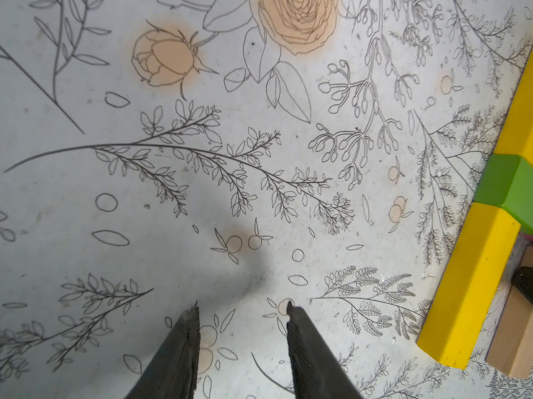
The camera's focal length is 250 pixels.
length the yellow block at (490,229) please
8.9 cm.

